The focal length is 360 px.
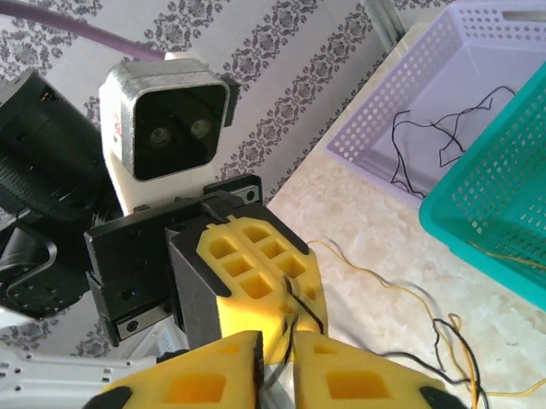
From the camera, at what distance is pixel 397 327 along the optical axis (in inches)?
18.15

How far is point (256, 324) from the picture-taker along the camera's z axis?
128 millimetres

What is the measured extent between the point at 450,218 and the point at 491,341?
0.459 feet

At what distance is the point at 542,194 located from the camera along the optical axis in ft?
1.409

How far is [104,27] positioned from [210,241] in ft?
1.851

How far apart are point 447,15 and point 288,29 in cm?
28.7

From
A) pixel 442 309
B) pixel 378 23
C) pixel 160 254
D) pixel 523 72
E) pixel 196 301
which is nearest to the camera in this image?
pixel 196 301

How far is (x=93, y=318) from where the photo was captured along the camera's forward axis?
0.726 m

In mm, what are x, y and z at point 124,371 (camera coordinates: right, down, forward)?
(-182, 206, 440)

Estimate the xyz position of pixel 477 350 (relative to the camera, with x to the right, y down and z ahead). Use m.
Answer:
(0.225, 0.161, 0.392)

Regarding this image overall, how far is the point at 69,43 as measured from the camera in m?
0.554

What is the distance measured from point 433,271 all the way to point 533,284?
17.1cm

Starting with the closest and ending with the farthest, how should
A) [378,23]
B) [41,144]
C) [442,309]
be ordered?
[41,144], [442,309], [378,23]

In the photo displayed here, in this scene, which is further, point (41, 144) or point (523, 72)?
point (523, 72)

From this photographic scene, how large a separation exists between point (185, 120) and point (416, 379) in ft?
0.410

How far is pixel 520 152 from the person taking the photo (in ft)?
1.387

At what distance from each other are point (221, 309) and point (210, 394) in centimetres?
6.1

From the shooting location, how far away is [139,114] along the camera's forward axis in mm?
134

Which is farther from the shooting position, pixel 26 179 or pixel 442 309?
pixel 442 309

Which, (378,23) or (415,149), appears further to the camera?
(378,23)

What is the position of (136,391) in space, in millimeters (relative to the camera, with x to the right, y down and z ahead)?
(-24, 33, 63)

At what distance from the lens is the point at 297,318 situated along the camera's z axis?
0.130 metres

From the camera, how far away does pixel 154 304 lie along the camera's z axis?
17.9 cm
